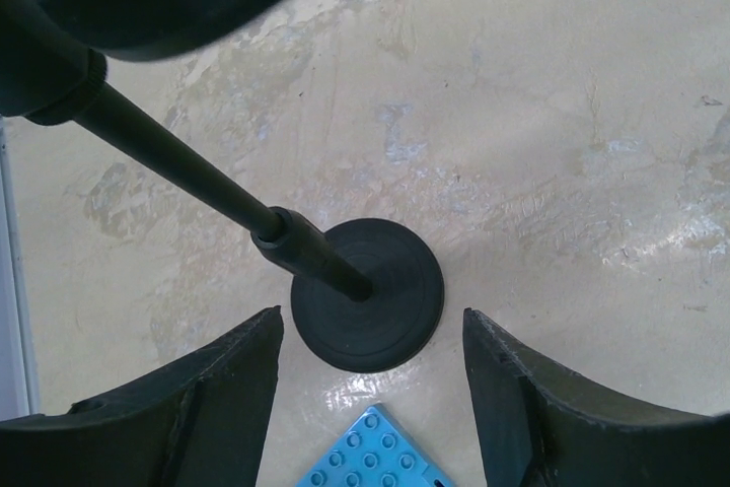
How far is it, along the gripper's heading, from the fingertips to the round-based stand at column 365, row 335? Roughly 7 cm.
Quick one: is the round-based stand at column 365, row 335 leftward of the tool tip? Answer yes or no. Yes
